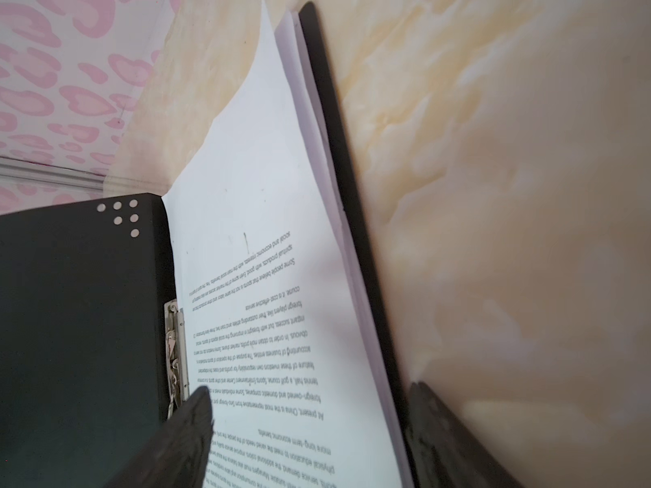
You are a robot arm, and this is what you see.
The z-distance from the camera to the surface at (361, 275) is 11.5 centimeters.
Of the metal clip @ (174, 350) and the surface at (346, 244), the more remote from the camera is the metal clip @ (174, 350).
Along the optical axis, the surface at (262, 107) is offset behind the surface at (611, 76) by 9.1 centimeters.
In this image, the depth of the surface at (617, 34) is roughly 7.0 centimeters.
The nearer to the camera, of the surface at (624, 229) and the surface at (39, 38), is the surface at (624, 229).
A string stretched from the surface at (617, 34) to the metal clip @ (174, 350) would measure 30.3 centimeters.
